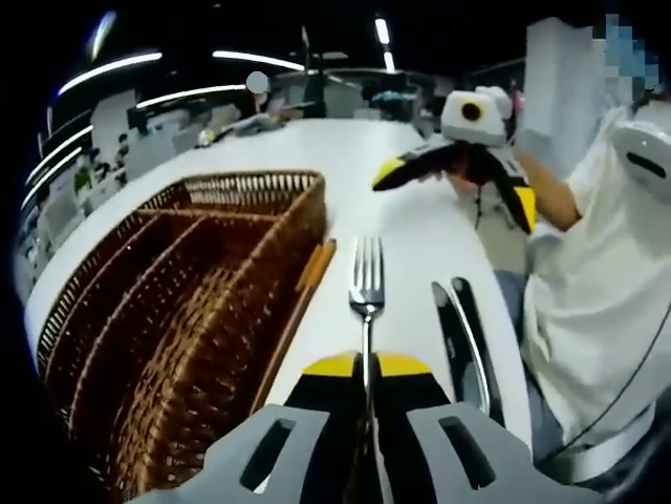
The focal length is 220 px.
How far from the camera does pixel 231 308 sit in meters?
0.094

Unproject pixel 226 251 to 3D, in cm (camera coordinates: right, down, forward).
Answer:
(-11.7, -0.6, 17.6)

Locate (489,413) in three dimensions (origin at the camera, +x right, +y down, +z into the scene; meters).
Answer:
(0.079, 0.092, 0.089)

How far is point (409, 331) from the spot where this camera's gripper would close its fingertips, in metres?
0.041

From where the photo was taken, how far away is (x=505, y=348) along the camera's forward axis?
0.408 feet

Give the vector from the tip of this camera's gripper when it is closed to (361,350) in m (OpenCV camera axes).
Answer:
(0.006, 0.006, 0.005)

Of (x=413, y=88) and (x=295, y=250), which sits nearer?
(x=295, y=250)

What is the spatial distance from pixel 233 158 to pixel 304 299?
1.816ft

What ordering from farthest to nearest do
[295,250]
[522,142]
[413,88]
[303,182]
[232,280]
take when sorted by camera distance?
[413,88] > [522,142] > [303,182] > [295,250] > [232,280]

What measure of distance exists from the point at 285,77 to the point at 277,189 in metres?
4.432

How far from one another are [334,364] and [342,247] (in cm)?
12.8

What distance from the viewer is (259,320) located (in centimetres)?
11.8

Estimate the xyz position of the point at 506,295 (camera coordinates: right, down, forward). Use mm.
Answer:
(298, 74, 361)

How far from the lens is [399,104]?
3128 mm

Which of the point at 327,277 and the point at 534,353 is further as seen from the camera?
the point at 534,353

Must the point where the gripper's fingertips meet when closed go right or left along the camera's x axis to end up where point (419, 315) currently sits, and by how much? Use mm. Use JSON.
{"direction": "right", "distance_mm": 48}

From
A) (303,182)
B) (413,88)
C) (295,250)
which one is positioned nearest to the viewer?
(295,250)

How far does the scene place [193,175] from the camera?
0.244 meters

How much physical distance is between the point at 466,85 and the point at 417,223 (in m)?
4.168

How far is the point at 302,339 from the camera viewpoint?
13.3cm

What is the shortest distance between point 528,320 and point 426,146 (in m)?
0.337

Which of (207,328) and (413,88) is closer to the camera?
(207,328)

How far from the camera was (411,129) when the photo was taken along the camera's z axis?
3.262 ft

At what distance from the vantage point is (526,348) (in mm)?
276

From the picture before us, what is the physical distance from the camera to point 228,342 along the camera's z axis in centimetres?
8.9

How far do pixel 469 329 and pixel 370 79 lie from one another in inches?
170.11

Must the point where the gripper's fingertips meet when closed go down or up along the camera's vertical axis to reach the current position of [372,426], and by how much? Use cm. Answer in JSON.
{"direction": "down", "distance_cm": 3.5}
